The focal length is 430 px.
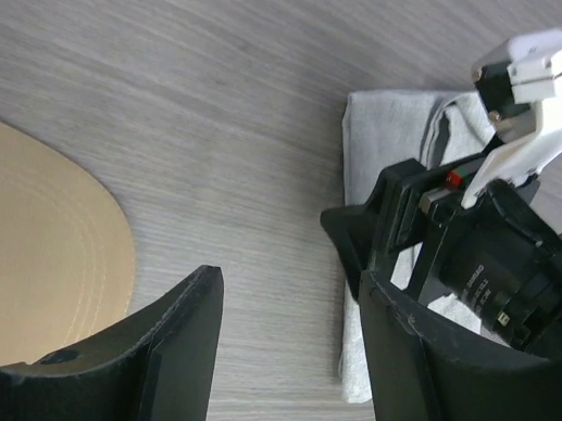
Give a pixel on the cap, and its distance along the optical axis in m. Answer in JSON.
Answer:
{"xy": [15, 255], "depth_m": 0.215}

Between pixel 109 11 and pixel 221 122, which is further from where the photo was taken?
pixel 221 122

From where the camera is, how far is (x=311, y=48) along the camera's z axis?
29.6 cm

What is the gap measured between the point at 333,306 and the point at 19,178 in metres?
0.238

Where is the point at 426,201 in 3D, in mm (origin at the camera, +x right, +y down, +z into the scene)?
(70, -4, 204)

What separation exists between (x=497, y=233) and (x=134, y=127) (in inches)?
8.24

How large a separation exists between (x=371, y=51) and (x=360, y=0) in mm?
36

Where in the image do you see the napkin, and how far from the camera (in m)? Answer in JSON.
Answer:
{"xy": [383, 141], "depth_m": 0.338}

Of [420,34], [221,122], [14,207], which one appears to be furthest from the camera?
[420,34]

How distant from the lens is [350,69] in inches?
12.36

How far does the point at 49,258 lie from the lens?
0.738 feet

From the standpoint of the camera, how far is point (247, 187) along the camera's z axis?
0.295 m

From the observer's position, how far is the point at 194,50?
262mm

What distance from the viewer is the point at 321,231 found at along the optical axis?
0.329 metres

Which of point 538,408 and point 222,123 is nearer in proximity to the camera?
point 538,408

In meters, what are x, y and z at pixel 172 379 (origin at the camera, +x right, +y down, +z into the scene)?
(-0.023, 0.035, 0.089)

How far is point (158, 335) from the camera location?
0.086 metres

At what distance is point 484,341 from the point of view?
0.081 meters

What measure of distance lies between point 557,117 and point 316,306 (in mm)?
224
